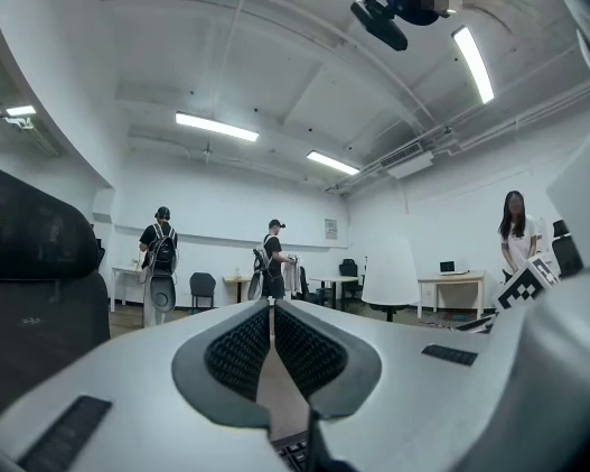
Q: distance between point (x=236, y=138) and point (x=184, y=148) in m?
1.09

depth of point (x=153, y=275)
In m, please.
1.61

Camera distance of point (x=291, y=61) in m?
1.59

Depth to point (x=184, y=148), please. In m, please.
2.63

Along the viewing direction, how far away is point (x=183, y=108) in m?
1.85

